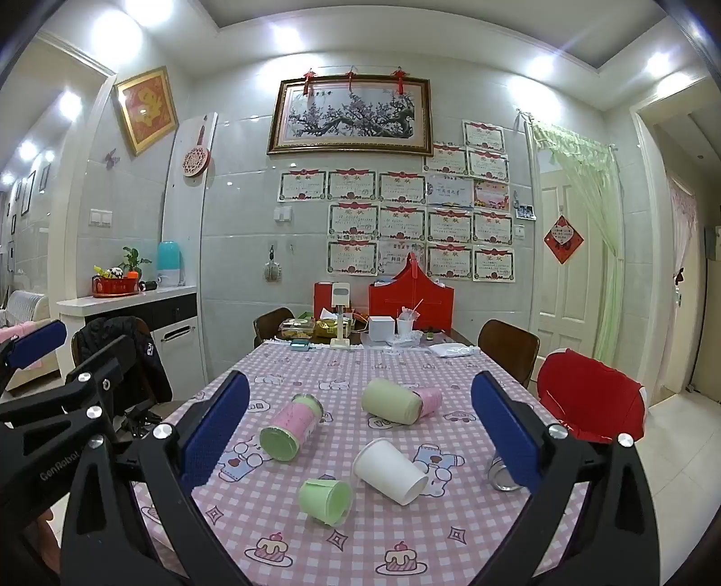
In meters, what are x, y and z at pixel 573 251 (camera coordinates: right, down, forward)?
(1.778, -0.363, 1.776)

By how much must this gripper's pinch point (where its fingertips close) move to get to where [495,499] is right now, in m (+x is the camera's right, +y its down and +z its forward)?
(0.188, 0.246, 0.144)

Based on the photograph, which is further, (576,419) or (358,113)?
(358,113)

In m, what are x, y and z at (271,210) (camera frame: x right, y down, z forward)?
(-0.496, -0.481, 1.476)

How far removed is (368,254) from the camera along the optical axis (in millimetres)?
1479

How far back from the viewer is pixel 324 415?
1.723 ft

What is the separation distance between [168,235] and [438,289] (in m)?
1.666

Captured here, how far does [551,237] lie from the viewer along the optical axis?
1966 mm

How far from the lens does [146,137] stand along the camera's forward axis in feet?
3.709

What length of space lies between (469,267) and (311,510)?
1440mm

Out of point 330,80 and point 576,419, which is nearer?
point 576,419

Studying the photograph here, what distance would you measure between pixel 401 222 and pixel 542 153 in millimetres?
1138

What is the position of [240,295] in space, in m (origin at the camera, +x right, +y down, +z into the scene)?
(-0.693, -0.002, 1.534)

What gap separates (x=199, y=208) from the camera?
146.5 cm

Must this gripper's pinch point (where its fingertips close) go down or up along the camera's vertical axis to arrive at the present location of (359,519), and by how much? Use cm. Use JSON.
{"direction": "down", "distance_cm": 24.1}

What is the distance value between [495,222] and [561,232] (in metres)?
1.046

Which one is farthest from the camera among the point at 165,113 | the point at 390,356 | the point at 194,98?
the point at 194,98

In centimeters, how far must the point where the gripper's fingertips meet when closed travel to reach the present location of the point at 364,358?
77.2

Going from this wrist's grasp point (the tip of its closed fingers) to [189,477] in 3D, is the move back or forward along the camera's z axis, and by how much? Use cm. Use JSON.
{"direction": "back", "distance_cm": 6.9}

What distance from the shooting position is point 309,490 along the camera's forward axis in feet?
0.854

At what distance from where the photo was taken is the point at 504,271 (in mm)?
1449

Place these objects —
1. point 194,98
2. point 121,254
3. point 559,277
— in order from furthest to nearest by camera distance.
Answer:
1. point 559,277
2. point 194,98
3. point 121,254

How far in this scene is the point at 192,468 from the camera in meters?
0.063

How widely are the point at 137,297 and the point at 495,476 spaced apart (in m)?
1.436

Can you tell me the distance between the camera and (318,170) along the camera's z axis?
144.0 centimetres

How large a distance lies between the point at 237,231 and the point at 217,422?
1614mm

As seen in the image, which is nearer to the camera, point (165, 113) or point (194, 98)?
point (165, 113)
